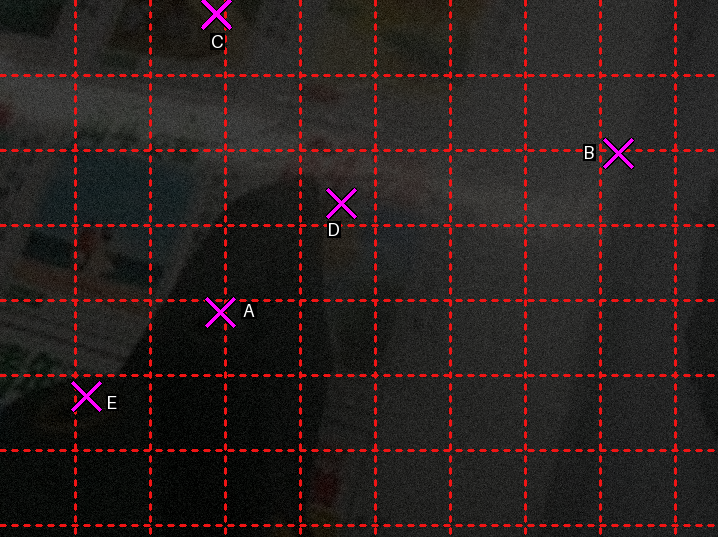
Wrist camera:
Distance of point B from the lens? 0.094 meters
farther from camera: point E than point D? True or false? false
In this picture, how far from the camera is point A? 0.076 meters
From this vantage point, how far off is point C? 0.125 meters
